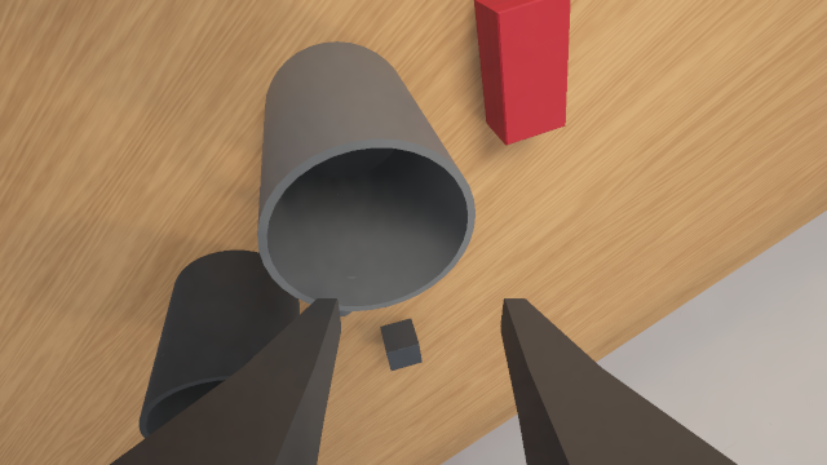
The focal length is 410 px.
Horizontal and vertical move so the jaws point at the mug at (212, 330)? 10.9 cm left / 6.4 cm down
End effector frame, image vertical: up or down toward the box at (523, 65)? up
The cube at (401, 344): offset from the fingertips, in the hand frame? 1.4 cm left / 15.8 cm down / 14.4 cm forward
gripper to the spot at pixel (57, 8) move?? left right up down fwd back 15.0 cm left / 8.5 cm up / 8.9 cm forward
Please report the distance between the fingertips and the mug at (355, 199). ~11.2 cm
Quick check: fingertips to the mug at (212, 330), along the approach axis, how far? ~5.9 cm
Suppose you drive the end effector forward by 8 cm. Would you still come up short of the box at (523, 65)? yep
